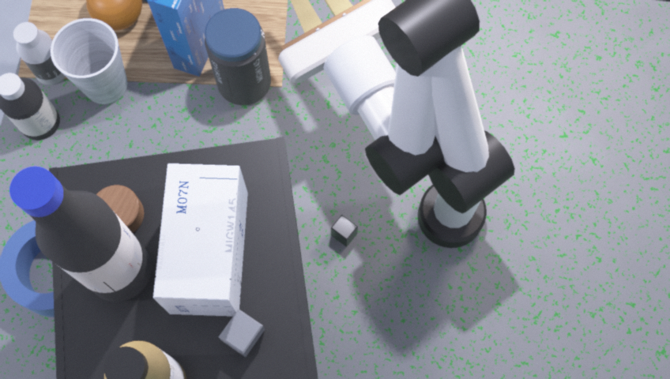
Can you tell how far the cup at (88, 57) is from the camera? Answer in cm. No need to be exact. Tell me briefly.
Looks like 110 cm.
What distance separates the point at (353, 166) from the point at (473, 320)? Answer in cm. No need to be exact. Tell me briefly.
About 25 cm, straight-line.
How far off is the block at (242, 332) from the jar at (238, 56)? Answer in cm. No need to be exact. Tell me briefly.
Somewhere around 39 cm.
